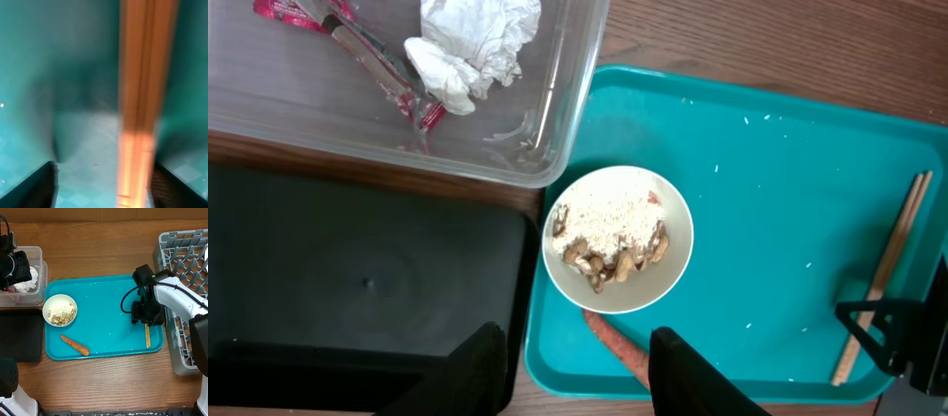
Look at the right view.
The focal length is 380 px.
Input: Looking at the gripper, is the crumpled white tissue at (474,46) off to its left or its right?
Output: I'm going with left.
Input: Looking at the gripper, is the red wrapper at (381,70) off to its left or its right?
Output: I'm going with left.
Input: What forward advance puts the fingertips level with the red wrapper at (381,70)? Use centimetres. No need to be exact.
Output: Close to 17 cm.
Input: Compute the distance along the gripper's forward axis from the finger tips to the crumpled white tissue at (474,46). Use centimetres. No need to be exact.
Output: Approximately 20 cm.
